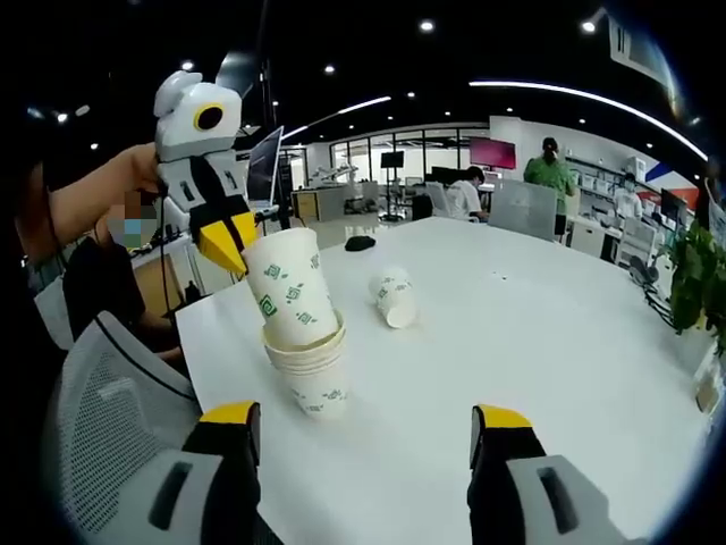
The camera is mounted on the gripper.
Report the depth value at the spot at [548, 298]. Answer in a sentence.
The depth is 407mm.
The table @ [545, 329] and the paper cup @ [293, 286]: distance? Answer in a sentence.
The distance is about 396mm.
What depth does the camera see the table @ [545, 329] at? Tell me briefly.
319mm from the camera.
camera distance: the spot at [191, 298] less than the spot at [466, 134]? Answer yes or no.
yes
